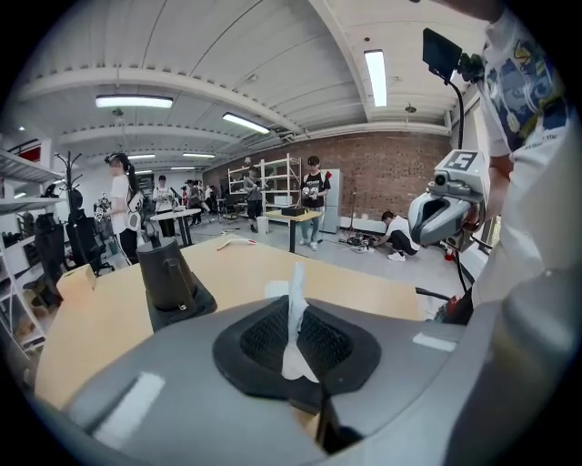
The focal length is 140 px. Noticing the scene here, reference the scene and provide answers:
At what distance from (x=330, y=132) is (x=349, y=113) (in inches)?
25.86

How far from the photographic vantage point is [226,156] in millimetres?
4961

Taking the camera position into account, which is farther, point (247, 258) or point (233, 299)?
point (247, 258)

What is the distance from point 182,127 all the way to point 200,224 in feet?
10.11

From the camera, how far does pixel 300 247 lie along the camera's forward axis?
2.58 metres

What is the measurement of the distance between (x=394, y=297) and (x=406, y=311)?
6.1 cm

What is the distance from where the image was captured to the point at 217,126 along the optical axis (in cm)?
298.2

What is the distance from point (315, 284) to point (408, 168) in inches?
145.28

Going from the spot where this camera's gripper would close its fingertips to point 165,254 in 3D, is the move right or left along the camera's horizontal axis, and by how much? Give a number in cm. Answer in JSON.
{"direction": "left", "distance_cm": 29.1}

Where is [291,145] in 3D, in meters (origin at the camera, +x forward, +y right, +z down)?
(3.840, 0.020, -2.672)

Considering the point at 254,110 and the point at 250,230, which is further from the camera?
the point at 250,230

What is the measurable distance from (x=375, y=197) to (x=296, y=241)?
7.296 feet

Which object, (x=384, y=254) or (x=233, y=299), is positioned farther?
(x=384, y=254)

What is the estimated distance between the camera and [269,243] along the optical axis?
9.121ft

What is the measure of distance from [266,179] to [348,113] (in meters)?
3.03

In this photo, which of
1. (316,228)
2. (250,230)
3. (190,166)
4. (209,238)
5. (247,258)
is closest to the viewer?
(247,258)

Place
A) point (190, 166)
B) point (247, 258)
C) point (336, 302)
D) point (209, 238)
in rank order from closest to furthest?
point (336, 302), point (247, 258), point (209, 238), point (190, 166)

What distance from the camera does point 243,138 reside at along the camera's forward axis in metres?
3.81

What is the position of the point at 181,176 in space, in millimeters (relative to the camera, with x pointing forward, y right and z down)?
(5063, -5004, -2538)

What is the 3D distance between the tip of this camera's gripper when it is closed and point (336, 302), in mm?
294

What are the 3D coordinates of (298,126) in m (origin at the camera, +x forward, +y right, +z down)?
(3.292, 0.221, -2.921)

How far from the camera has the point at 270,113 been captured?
8.104 feet

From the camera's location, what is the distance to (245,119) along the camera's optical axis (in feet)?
7.43

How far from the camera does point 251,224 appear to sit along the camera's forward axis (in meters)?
3.57

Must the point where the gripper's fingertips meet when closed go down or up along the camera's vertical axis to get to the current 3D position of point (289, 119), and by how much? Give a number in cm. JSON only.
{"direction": "up", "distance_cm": 294.7}

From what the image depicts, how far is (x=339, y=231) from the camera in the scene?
3.44 m

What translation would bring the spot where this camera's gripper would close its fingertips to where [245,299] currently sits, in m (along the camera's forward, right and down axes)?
(0.242, -0.134, 0.139)
